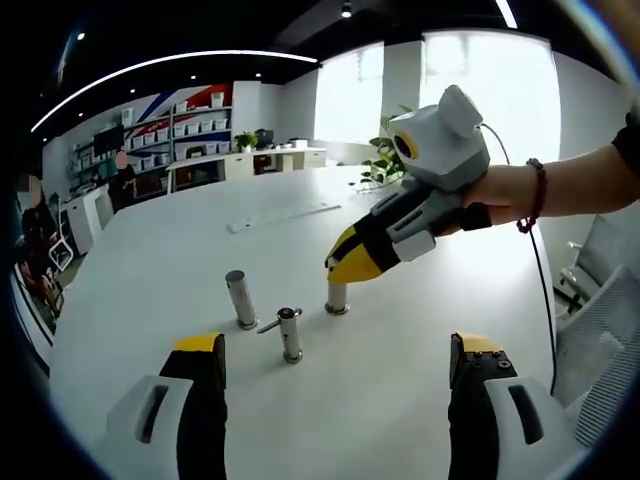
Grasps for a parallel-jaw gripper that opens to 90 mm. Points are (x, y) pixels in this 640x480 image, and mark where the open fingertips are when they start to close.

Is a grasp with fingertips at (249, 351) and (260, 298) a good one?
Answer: No

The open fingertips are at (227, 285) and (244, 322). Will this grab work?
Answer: Yes

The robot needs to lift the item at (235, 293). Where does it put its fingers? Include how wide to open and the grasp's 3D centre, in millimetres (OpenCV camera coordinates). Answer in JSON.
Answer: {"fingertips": [[222, 304], [260, 295]], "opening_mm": 42, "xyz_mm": [-93, 58, 197]}

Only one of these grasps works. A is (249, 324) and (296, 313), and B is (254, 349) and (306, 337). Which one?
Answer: B

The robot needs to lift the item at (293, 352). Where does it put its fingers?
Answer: [[241, 345], [315, 329]]

